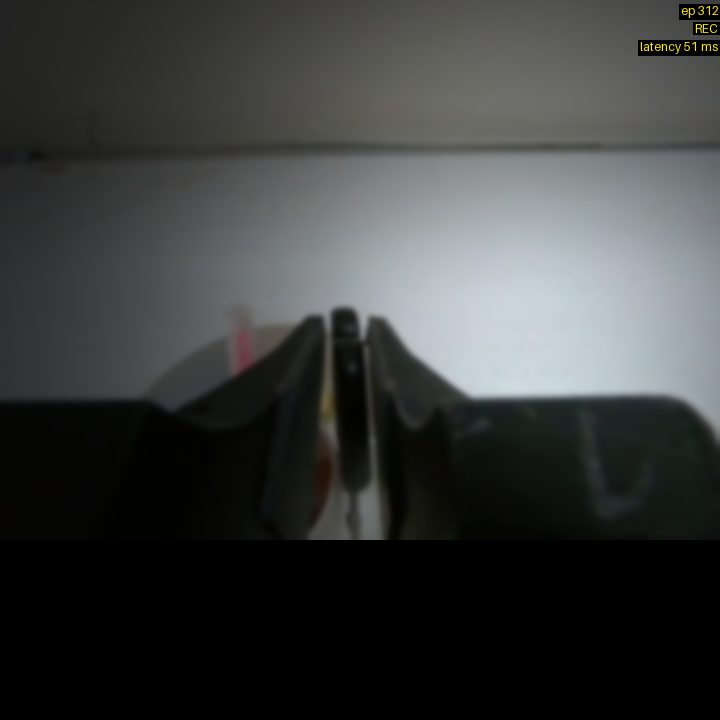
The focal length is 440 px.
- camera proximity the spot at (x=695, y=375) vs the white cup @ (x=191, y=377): The white cup @ (x=191, y=377)
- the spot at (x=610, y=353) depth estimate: 300 mm
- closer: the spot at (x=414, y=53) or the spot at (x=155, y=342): The spot at (x=155, y=342)
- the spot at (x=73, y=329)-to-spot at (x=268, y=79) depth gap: 68 mm
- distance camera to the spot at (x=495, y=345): 308 mm
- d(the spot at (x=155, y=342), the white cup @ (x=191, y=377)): 124 mm
